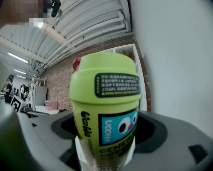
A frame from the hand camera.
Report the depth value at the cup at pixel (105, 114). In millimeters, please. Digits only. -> 52
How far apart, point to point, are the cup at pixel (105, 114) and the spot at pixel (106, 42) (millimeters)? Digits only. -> 1630
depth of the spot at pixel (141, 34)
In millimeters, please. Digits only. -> 675
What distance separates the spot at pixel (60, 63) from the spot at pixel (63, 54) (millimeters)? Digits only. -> 471
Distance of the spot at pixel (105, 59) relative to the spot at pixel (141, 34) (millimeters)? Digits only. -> 1167
